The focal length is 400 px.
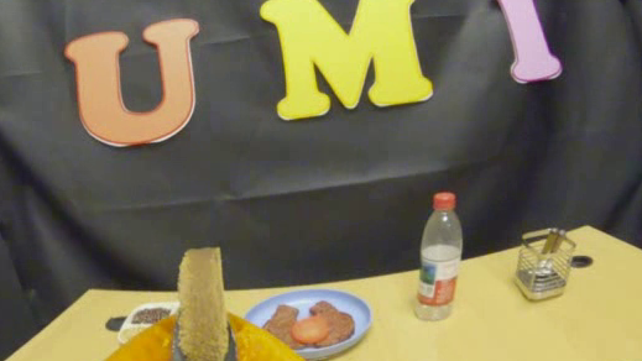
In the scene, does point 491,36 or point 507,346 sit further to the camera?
point 491,36

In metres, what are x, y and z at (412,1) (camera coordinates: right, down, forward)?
(0.244, -0.472, 0.851)

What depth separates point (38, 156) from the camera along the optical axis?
0.73 metres

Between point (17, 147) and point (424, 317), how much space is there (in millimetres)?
910

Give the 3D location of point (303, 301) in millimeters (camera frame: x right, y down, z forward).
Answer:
(-21, 247, 684)

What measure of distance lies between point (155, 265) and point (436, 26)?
925mm

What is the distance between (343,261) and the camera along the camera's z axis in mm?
919

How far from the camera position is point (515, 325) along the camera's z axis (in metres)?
0.53

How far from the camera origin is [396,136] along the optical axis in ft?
2.94

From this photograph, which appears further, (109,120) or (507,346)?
(109,120)

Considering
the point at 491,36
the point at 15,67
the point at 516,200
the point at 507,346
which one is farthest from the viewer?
the point at 516,200

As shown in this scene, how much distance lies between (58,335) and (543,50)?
4.287 feet

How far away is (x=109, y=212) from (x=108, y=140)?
0.19 m

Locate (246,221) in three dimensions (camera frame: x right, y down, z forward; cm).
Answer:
(-16.1, 10.7, 87.4)

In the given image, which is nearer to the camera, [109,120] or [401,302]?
[401,302]

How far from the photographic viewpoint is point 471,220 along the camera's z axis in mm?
950

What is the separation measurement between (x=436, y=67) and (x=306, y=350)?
73.5cm

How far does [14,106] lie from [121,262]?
1.627ft

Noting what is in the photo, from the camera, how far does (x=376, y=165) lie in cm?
89.7

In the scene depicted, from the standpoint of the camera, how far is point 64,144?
2.495ft

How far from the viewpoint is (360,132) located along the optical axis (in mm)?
885

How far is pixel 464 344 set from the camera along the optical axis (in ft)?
1.70

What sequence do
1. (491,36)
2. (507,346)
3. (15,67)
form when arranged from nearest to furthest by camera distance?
(507,346), (15,67), (491,36)
